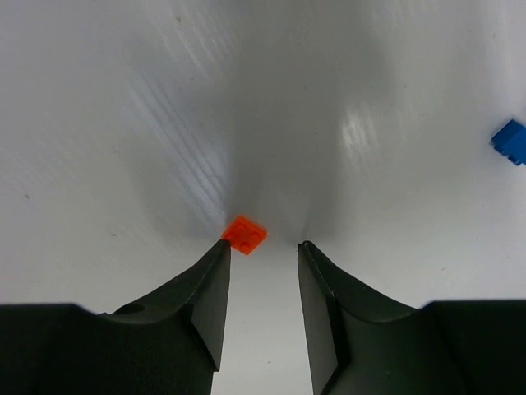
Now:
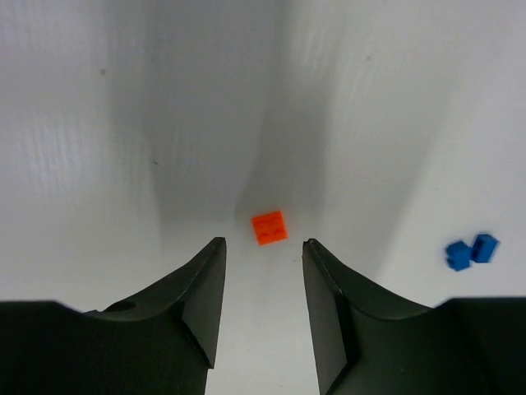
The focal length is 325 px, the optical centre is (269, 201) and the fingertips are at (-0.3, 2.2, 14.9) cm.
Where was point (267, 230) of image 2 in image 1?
[248, 239]
